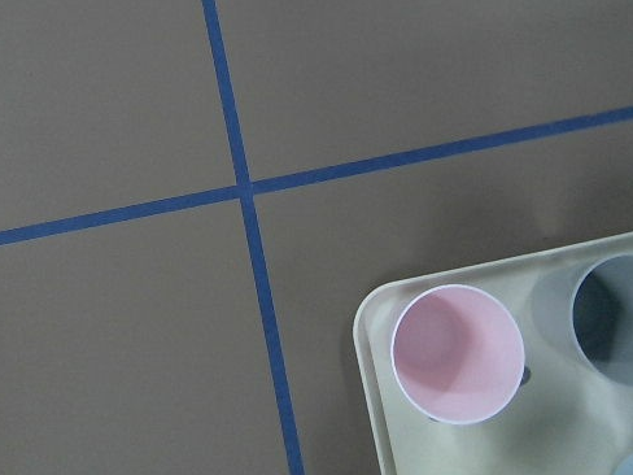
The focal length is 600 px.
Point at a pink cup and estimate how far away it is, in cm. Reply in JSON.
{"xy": [458, 356], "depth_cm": 41.8}
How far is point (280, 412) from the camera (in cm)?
41.8
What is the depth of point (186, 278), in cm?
43.5
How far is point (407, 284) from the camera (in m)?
0.43
